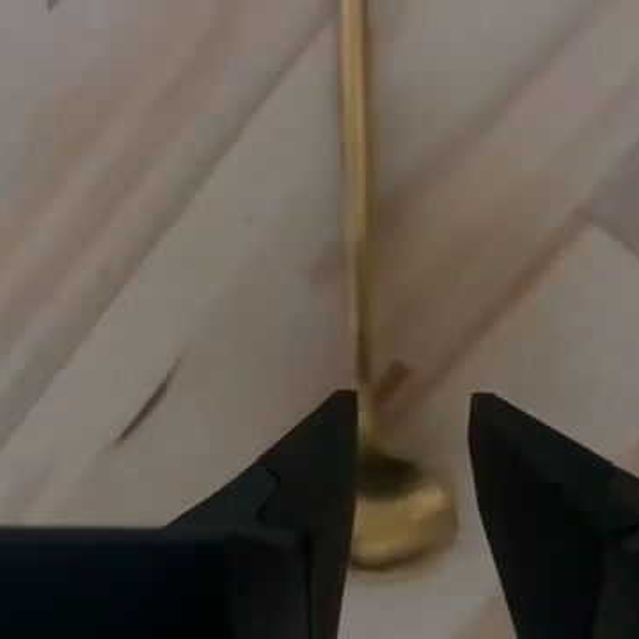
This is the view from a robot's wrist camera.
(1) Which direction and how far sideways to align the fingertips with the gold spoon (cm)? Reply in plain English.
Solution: For the gold spoon: 0.2 cm left.
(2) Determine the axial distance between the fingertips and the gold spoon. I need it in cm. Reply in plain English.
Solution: That'd be 0.7 cm.
